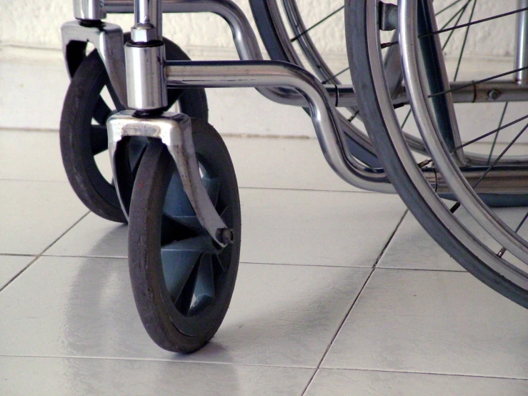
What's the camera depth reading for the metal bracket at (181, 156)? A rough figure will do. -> about 89 centimetres
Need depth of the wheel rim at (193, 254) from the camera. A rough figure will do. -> about 94 centimetres
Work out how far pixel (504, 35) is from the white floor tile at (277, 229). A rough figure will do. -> about 52 centimetres
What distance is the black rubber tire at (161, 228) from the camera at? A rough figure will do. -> about 91 centimetres
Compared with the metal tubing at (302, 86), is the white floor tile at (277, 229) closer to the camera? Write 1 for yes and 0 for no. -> 0
